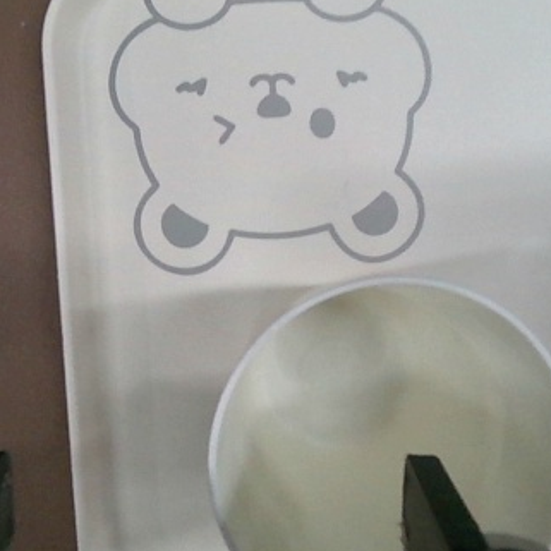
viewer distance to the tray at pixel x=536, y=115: 0.218 m
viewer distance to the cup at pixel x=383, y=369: 0.216 m
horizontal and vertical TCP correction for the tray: 0.105 m to the right; 0.098 m up
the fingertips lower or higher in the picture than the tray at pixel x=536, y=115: lower
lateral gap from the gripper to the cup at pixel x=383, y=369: 0.054 m to the right
